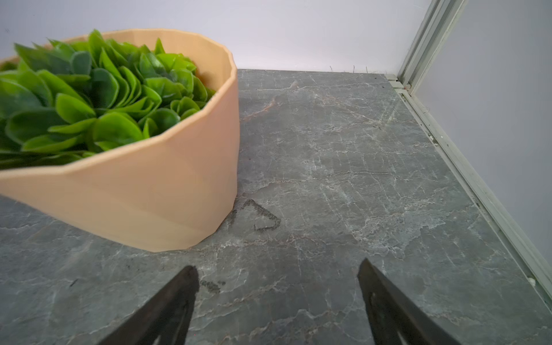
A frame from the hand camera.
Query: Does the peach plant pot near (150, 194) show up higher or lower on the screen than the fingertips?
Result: Higher.
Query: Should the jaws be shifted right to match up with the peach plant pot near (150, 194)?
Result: No.
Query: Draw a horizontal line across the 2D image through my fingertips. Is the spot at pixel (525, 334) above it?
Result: No.
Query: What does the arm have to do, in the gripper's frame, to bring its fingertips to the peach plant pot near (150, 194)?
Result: 2.3 inches to the left, 1.4 inches up, 0.6 inches forward.
